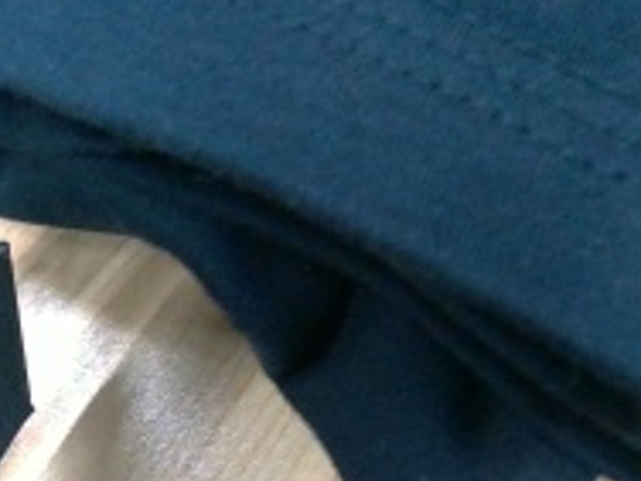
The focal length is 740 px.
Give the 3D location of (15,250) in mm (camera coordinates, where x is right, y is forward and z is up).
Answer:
(-49, 118, -2)

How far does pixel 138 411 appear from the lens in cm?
10.8

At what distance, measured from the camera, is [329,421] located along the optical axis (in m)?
0.078

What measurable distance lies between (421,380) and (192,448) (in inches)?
1.78

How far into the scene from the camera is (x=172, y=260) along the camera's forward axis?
118 millimetres

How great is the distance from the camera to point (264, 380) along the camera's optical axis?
111 millimetres

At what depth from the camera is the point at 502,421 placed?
0.073 meters

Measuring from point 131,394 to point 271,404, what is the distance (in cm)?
2.1

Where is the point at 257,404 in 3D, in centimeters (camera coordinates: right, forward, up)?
(-0.9, 10.9, -2.4)

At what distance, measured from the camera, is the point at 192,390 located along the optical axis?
109mm

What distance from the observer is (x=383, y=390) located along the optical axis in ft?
0.250

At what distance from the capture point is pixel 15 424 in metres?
0.091

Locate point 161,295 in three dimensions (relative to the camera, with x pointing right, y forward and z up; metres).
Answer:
(-0.025, 0.116, -0.009)

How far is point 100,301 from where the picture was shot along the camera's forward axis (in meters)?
0.115
